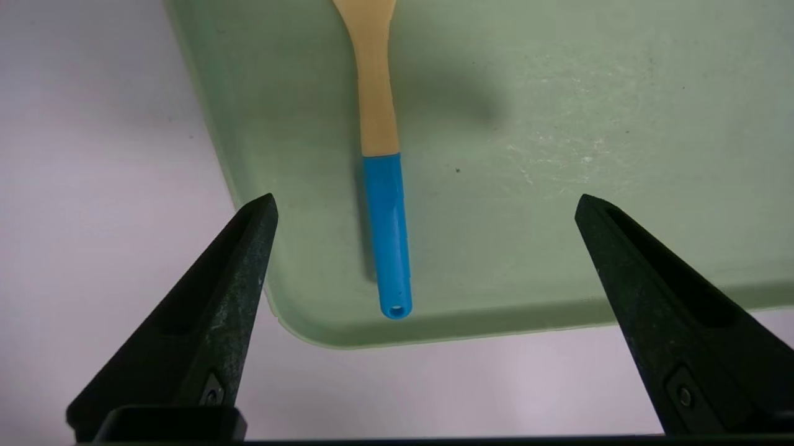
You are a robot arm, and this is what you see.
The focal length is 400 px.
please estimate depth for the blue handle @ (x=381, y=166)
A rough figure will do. 15 centimetres
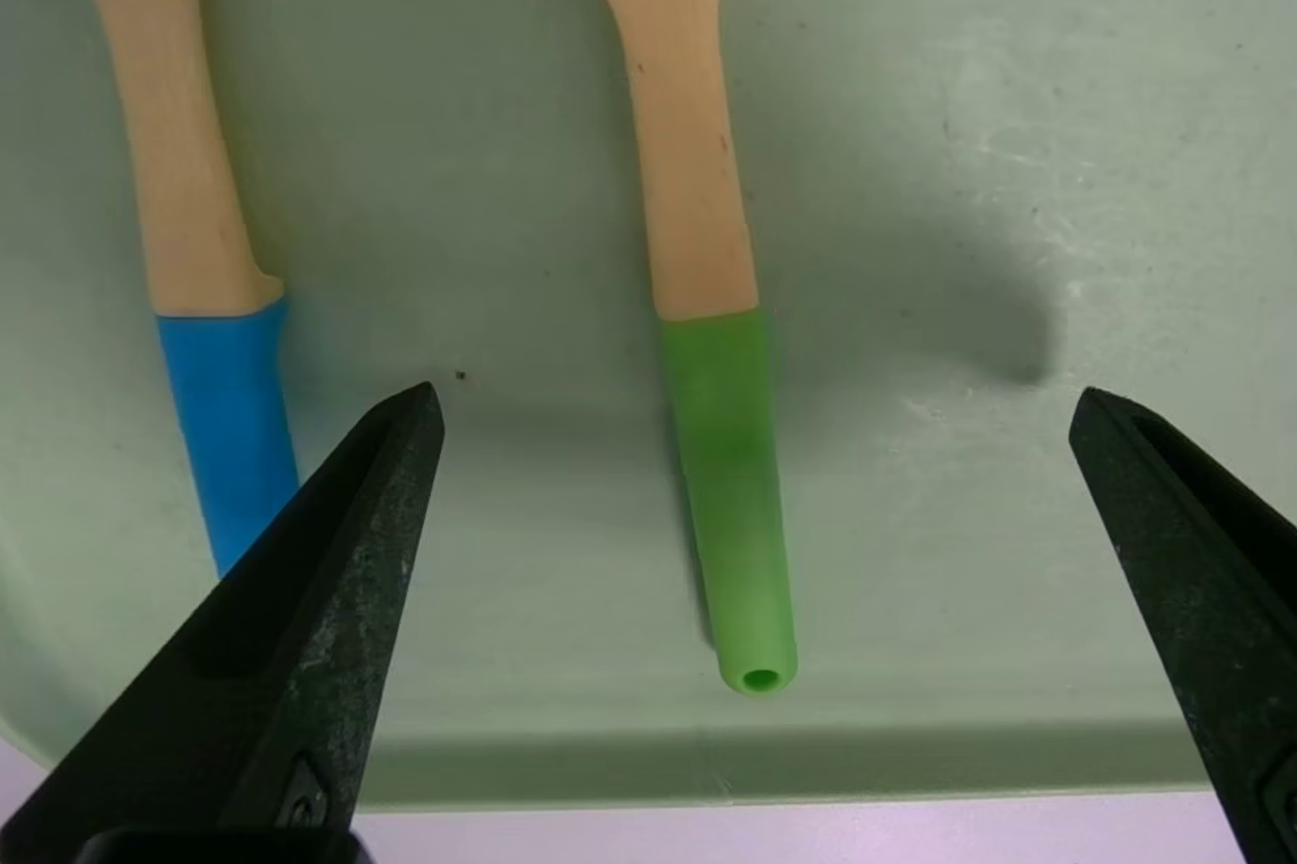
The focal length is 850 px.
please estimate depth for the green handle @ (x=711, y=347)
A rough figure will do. 12 centimetres
